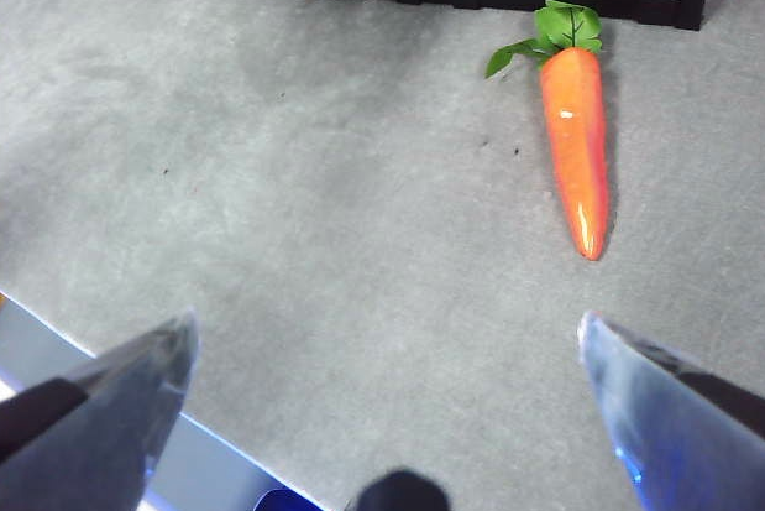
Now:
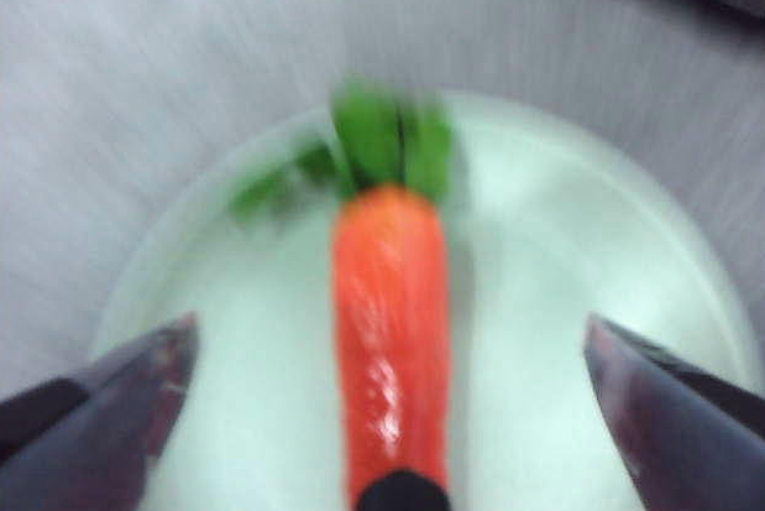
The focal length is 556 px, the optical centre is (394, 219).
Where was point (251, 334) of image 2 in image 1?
[232, 202]
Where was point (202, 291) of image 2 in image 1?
[205, 196]
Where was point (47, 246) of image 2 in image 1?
[125, 209]
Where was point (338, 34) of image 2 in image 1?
[235, 66]
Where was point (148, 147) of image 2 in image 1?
[159, 150]
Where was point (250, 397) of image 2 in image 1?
[239, 224]
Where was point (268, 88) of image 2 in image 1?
[208, 102]
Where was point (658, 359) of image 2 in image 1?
on the gripper
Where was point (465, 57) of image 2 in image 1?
[298, 54]
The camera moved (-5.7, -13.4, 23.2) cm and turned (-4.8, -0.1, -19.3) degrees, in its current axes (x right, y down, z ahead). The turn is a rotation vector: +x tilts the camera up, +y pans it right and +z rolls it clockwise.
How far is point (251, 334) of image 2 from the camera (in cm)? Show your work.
Match in image 1: (232, 202)
Lens distortion: small
Corrected for the turn = (232, 202) rotated by (4.8, 0.1, 19.3) degrees = (254, 103)
Shift in y = 103 - 334 = -231 px
Pixels from centre = 103 - 219 = -116 px
Depth = (focal length × move down - pixels from centre × move ahead) / shift = (556 × (-13.4) - (-116) × 23.2) / (-231) = (-7450.4 - (-2691.2)) / (-231) = -4759.2 / (-231) = 20.6 cm
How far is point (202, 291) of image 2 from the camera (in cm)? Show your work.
Match in image 1: (205, 196)
Lens distortion: small
Corrected for the turn = (205, 196) rotated by (4.8, 0.1, 19.3) degrees = (230, 88)
Shift in y = 88 - 291 = -203 px
Pixels from centre = 88 - 219 = -131 px
Depth = (focal length × move down - pixels from centre × move ahead) / shift = (556 × (-13.4) - (-131) × 23.2) / (-203) = (-7450.4 - (-3039.2)) / (-203) = -4411.2 / (-203) = 21.7 cm
